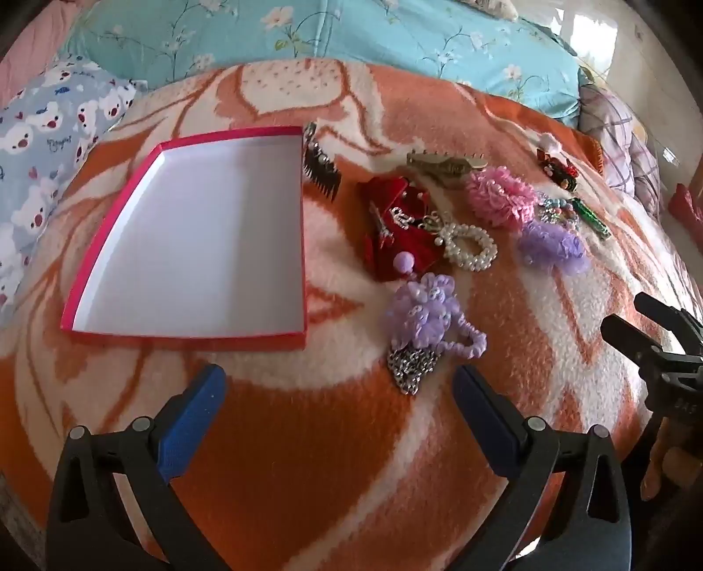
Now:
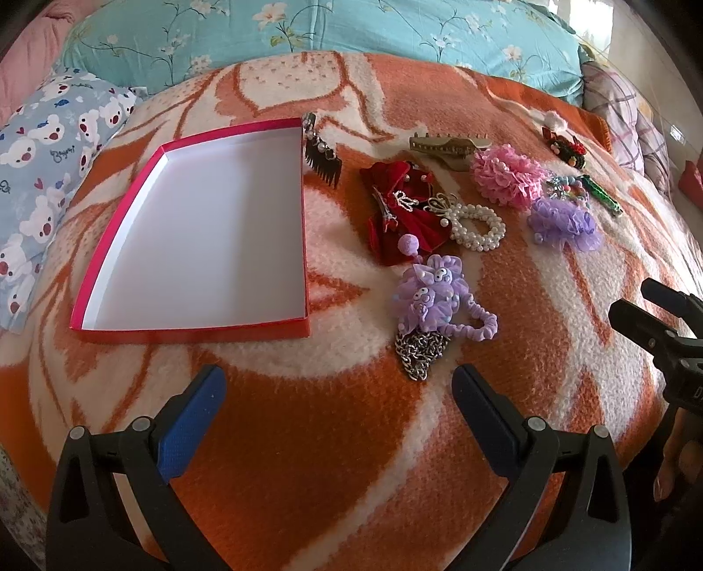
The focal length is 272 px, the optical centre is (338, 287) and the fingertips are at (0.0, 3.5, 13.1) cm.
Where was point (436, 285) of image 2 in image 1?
[429, 303]
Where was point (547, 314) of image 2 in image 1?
[533, 334]
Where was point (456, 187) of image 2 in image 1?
[451, 206]
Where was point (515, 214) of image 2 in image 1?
[506, 236]
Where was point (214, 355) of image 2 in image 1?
[210, 362]
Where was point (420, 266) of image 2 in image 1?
[414, 284]
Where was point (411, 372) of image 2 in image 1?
[403, 386]
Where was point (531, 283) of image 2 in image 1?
[519, 304]
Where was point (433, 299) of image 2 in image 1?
[427, 317]
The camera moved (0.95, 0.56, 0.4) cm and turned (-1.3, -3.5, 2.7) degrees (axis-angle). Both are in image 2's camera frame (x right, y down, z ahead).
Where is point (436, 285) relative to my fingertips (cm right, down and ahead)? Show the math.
Match in image 1: (429, 303)
Lens distortion: small
With the camera's turn undone = (429, 303) rotated by (1.3, 3.5, -2.7) degrees = (448, 292)
Shift in x = 448 − 436 = 12 px
Pixels from centre = 448 − 338 = 110 px
Depth = (focal length × move right − pixels from centre × move ahead) ÷ shift = (272 × 0.95 − 110 × 0.4) ÷ 12 = (258.4 − 44) ÷ 12 = 214.4 ÷ 12 = 17.9 cm
Right of the camera ≈ 6.7 cm
Down from the camera ≈ -0.2 cm
Offset = (right, down, depth) − fingertips = (6.7, -0.2, 17.9) − (0.0, 3.5, 13.1) = (6.7, -3.7, 4.8) cm
Would closing now pinch that exact spot? no
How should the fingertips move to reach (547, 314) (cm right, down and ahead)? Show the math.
Match in image 1: (533, 334)
Lens distortion: too large to triangulate
Estimated depth ≈ 15.9 cm
Right of the camera ≈ 15.8 cm
Down from the camera ≈ 2.0 cm
Offset = (right, down, depth) − fingertips = (15.8, 2.0, 15.9) − (0.0, 3.5, 13.1) = (15.8, -1.5, 2.8) cm
Would closing now pinch that exact spot? no
